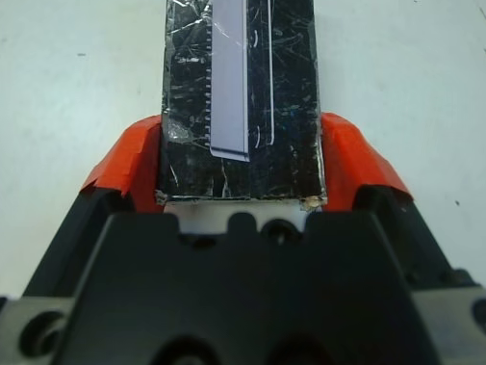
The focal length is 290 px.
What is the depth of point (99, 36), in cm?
15.9
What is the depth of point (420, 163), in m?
0.159
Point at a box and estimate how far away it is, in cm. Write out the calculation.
Pixel: (242, 111)
Opposite edges: (165, 55), (315, 58)
Apparent span = √((315 − 165)² + (58 − 55)²) = 150 px
Physical span ≈ 6.0 cm
Depth = focal length × physical span ÷ apparent span = 290 × 6.0 ÷ 150 = 11.6 cm
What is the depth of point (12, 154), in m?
0.123
